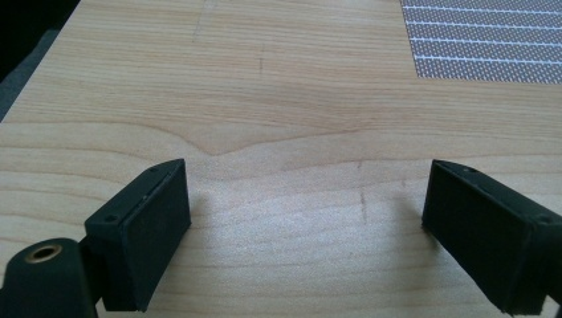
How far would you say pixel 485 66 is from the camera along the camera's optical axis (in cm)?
14.3

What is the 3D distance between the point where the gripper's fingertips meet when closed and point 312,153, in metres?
0.01

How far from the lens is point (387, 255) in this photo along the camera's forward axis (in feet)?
0.33

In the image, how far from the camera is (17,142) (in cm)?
12.0

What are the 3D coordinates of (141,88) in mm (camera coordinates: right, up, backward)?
(-65, 33, -135)

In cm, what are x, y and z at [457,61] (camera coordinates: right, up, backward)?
(9.1, 4.9, -14.5)

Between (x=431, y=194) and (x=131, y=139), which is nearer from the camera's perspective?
(x=431, y=194)

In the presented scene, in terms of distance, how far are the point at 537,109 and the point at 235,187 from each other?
141mm

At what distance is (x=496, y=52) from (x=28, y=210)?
0.22 m

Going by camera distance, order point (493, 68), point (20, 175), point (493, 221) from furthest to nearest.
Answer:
point (493, 68) → point (20, 175) → point (493, 221)

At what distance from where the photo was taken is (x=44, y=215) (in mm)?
106

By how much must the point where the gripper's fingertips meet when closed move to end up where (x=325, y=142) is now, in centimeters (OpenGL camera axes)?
(0.9, 1.3, -0.9)

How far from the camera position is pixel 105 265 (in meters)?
0.06

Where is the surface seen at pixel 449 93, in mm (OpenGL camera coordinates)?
(81, 31, -135)

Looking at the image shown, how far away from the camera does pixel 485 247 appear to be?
0.07 metres

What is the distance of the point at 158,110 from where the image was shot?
12.9 cm

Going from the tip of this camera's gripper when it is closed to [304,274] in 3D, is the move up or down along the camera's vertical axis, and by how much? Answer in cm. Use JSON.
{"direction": "down", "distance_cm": 3.3}

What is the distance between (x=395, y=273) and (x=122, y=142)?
0.12 metres

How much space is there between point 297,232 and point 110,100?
0.10 meters

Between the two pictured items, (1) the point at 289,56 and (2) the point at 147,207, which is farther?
(1) the point at 289,56

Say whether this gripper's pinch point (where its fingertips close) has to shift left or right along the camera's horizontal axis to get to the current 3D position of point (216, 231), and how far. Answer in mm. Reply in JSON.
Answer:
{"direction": "left", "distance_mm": 33}

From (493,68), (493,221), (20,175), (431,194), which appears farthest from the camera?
(493,68)

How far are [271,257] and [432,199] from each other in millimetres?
56

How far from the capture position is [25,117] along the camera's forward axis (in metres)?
0.13

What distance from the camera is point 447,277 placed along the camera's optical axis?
9.7 cm

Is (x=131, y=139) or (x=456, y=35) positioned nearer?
(x=131, y=139)

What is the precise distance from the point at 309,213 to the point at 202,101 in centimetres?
7.1
